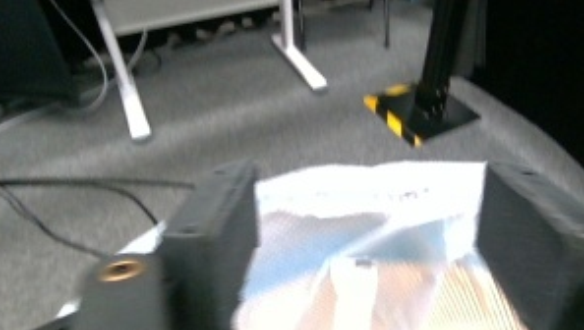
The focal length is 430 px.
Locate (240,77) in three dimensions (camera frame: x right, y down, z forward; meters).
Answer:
(-0.229, -0.402, 1.992)

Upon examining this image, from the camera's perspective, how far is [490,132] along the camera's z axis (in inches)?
63.46

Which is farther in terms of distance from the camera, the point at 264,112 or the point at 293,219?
the point at 264,112

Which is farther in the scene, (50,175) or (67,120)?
(67,120)

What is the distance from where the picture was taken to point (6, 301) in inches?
47.34

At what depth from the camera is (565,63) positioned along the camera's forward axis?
1300 mm

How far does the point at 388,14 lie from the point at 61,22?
150.9 centimetres

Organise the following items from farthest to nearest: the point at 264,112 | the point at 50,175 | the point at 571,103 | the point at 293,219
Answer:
the point at 264,112, the point at 50,175, the point at 571,103, the point at 293,219

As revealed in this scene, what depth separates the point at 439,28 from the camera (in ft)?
4.787

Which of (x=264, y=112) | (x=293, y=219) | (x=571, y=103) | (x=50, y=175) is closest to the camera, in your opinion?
(x=293, y=219)

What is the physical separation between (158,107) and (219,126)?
0.308m

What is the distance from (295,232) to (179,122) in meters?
1.630

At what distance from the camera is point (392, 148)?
160.7cm

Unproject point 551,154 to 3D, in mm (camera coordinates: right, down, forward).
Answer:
(963, -40, 1492)

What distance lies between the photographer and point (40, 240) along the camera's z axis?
53.13 inches

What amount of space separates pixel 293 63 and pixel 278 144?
0.553 meters

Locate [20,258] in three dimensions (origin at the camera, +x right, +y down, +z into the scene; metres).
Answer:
(-0.786, 0.273, 1.304)

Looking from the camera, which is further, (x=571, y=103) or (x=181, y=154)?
(x=181, y=154)

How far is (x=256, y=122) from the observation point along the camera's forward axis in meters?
1.738

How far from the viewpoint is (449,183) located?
18.6 centimetres

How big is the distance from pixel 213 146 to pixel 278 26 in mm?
1033

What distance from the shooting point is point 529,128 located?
1607mm

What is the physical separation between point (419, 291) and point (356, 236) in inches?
2.12
